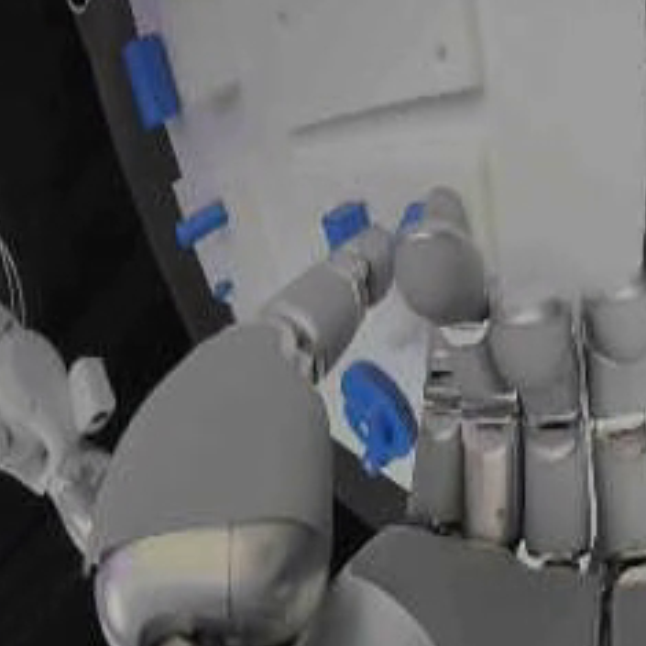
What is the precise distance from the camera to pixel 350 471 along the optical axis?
371mm

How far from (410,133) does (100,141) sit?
0.74 m

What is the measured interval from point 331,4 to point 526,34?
0.07 m

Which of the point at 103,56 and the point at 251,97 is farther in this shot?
the point at 103,56

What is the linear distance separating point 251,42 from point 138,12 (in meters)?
0.20

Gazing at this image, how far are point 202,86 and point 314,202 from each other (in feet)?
0.31

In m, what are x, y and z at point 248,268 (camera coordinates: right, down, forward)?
(-0.057, -0.034, 0.290)

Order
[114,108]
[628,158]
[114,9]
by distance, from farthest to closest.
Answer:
[114,108]
[114,9]
[628,158]

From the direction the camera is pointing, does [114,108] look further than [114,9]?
Yes

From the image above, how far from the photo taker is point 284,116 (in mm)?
173

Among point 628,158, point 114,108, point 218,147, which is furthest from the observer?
point 114,108

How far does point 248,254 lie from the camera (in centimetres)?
27.9

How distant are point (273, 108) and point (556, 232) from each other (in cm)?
14.7

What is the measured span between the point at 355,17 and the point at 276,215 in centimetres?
12.5

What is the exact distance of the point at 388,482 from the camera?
12.13 inches

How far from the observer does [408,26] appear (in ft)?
0.34

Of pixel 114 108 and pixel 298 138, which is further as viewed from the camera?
pixel 114 108

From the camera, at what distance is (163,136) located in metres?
0.36

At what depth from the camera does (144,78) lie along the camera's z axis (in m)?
0.26

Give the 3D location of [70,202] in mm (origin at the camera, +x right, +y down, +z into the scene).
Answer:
(-502, -181, 650)

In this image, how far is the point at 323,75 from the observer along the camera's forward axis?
14.2cm

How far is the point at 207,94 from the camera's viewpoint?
0.662ft

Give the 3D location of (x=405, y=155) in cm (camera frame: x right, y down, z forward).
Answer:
(2.8, -4.9, 12.8)
